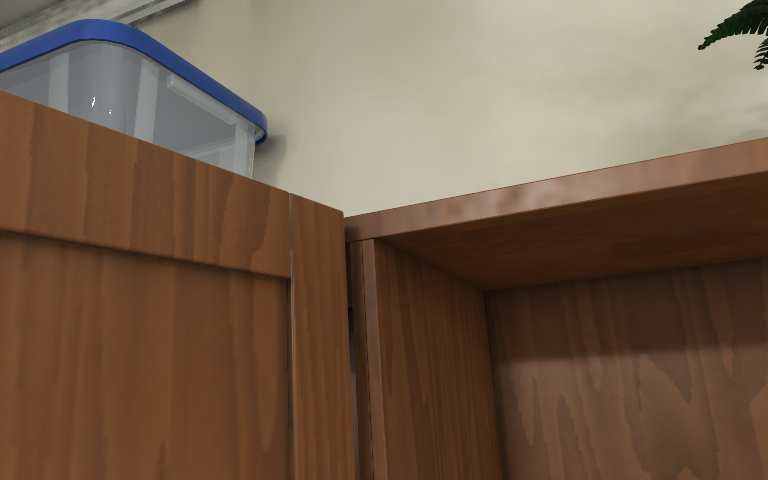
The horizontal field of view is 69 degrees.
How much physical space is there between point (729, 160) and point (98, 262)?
302 mm

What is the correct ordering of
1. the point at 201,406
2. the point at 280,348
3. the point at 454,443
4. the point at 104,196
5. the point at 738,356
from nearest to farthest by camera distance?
1. the point at 104,196
2. the point at 201,406
3. the point at 280,348
4. the point at 454,443
5. the point at 738,356

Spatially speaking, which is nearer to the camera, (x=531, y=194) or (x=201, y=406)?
(x=201, y=406)

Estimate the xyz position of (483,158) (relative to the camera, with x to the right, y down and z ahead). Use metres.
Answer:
(0.119, -0.098, 0.665)

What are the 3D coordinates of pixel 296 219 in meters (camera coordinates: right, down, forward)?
(-0.049, -0.012, 0.312)

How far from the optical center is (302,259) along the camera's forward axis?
0.31 metres

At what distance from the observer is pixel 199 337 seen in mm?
249

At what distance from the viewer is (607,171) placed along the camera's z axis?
310 millimetres

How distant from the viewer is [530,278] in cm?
55.5

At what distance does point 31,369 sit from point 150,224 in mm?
70

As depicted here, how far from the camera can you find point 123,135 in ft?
0.75

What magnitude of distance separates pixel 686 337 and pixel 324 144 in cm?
49.3

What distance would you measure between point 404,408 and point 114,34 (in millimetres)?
450

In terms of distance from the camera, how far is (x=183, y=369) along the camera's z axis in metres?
0.24

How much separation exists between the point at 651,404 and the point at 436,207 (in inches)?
13.36

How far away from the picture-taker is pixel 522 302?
1.969 feet

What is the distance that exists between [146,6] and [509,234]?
0.86 metres

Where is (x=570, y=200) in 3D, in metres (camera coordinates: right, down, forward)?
(0.106, -0.022, 0.315)

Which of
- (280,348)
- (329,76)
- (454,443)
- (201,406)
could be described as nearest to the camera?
(201,406)

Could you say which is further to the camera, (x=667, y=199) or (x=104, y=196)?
(x=667, y=199)

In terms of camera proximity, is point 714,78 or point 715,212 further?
point 714,78

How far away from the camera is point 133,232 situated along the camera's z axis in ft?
0.74

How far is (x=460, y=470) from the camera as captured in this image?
45.1cm
